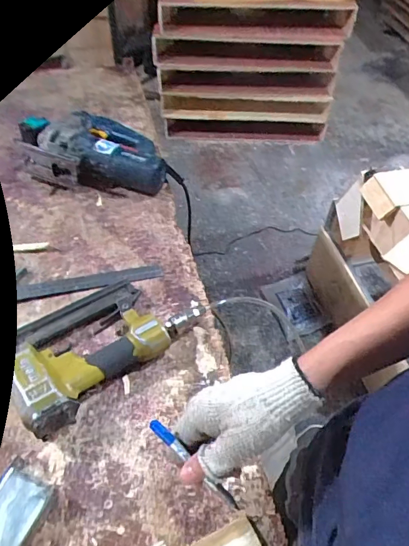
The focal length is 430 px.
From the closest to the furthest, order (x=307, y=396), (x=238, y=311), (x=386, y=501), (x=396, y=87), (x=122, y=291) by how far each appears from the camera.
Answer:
(x=386, y=501)
(x=307, y=396)
(x=122, y=291)
(x=238, y=311)
(x=396, y=87)

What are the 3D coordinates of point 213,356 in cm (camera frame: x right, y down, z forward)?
(1.2, 11.5, 59.2)

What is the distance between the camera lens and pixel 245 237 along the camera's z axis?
169.7 cm

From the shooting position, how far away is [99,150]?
763 mm

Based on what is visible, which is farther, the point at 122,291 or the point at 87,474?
the point at 122,291

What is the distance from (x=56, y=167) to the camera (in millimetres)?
742

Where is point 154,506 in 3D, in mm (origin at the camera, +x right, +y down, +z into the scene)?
(-55, 258, 474)

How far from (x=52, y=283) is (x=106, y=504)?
1.056ft

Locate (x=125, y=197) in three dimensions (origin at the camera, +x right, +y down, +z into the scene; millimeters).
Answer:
(-145, -139, 786)

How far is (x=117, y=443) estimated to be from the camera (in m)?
0.515

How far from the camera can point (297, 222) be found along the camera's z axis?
1710 mm

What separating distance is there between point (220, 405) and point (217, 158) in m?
1.763

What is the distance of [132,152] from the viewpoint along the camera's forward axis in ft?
2.492

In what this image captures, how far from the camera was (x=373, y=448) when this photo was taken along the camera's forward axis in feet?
1.024

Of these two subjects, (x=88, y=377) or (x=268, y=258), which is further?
(x=268, y=258)

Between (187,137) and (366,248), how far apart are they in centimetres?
99.9

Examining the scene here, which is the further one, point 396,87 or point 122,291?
point 396,87

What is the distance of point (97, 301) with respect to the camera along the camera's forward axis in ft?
2.013

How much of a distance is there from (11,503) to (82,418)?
11.3 cm

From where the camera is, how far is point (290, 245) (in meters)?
1.656

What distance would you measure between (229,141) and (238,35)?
464mm

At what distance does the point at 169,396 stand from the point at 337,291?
960mm

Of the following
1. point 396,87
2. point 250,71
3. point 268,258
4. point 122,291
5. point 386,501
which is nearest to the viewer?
point 386,501
